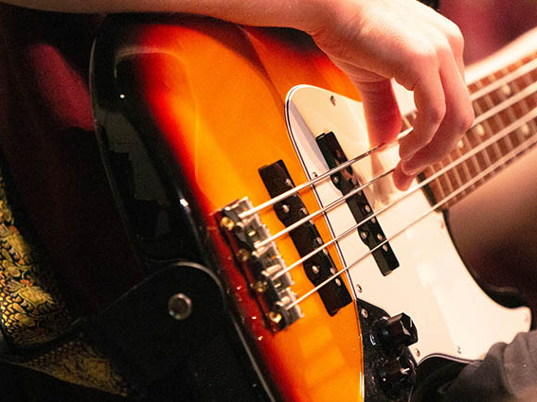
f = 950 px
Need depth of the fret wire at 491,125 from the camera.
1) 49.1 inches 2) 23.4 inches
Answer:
2)
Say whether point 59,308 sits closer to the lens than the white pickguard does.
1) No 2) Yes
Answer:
2)
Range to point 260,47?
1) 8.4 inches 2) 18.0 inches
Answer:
2)
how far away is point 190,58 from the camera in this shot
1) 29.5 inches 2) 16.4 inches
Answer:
2)
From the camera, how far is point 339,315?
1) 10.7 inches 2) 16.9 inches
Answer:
2)
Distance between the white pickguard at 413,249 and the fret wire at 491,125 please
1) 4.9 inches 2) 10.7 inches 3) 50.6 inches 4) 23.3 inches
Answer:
1)
